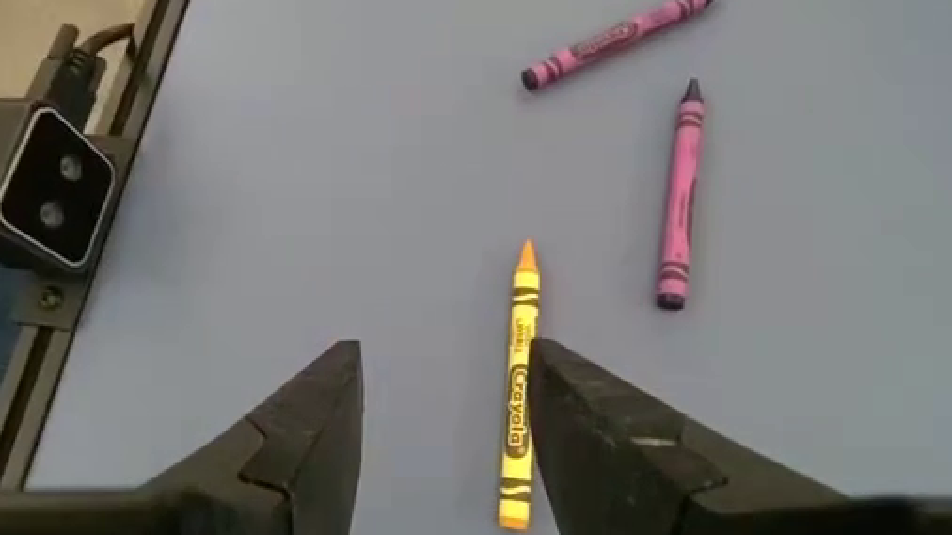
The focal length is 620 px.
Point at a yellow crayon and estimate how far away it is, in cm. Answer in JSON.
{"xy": [527, 279], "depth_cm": 20.6}
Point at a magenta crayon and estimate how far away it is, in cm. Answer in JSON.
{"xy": [685, 6], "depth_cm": 24.3}
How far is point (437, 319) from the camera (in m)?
0.212
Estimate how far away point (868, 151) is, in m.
0.219
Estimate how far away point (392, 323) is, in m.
0.213
